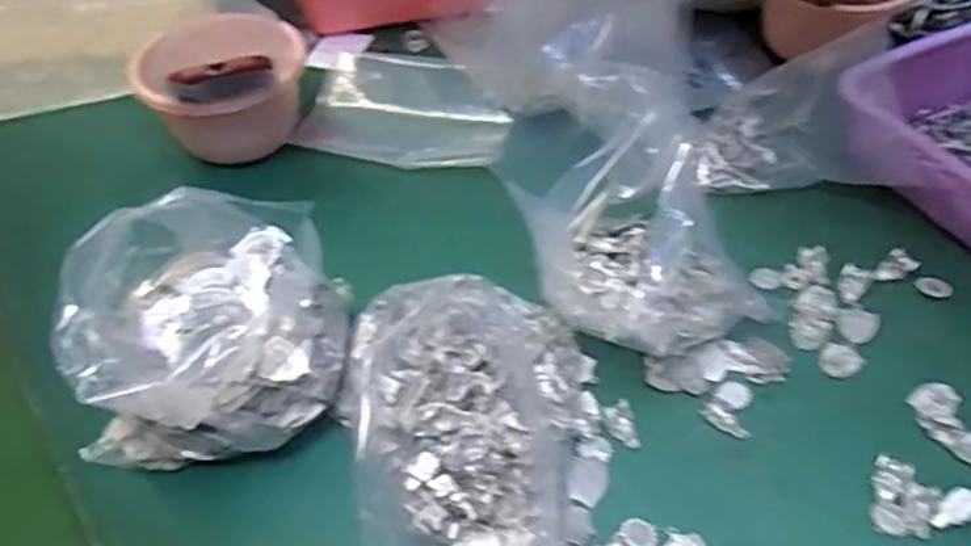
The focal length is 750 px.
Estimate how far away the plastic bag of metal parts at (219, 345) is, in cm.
47.2
